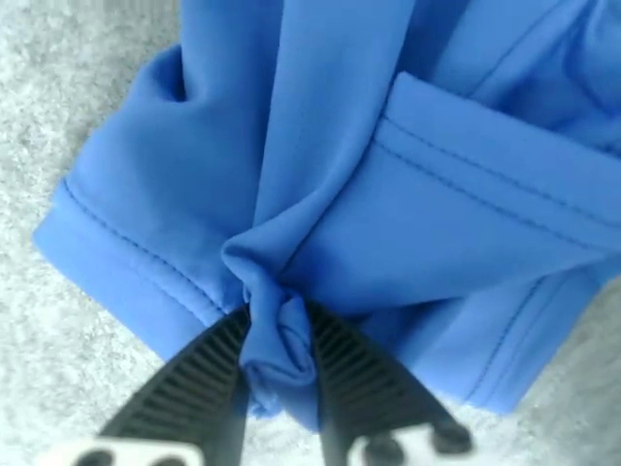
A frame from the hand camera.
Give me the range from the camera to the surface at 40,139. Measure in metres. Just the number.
0.154
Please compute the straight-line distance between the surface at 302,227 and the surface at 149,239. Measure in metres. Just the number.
0.044
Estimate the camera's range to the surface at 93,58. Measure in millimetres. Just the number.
144
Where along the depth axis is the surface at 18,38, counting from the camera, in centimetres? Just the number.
14.3
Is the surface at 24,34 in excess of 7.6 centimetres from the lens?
Yes
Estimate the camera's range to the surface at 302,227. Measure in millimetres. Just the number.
123
